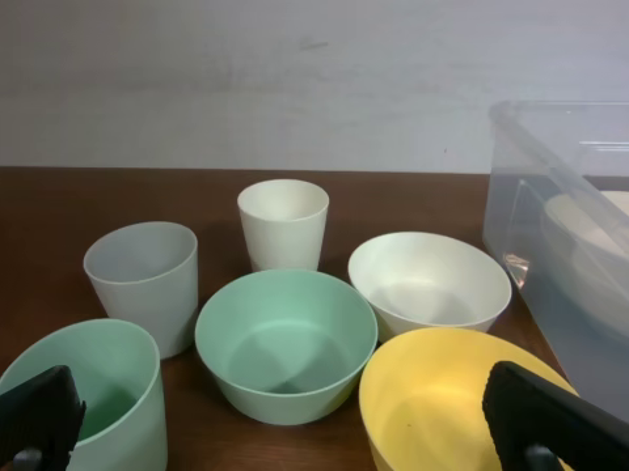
Query: Does the gap between the lens and the surface at (19, 54) exceed 12 inches?
Result: Yes
Query: From the camera's point of view, is the surface at (110, 98) or the surface at (477, 255) farther away?
Result: The surface at (110, 98)
Query: Depth to the surface at (625, 96), please.
Result: About 22 inches
Query: Pick the farther one: the surface at (9, 438) or the surface at (516, 43).
Result: The surface at (516, 43)
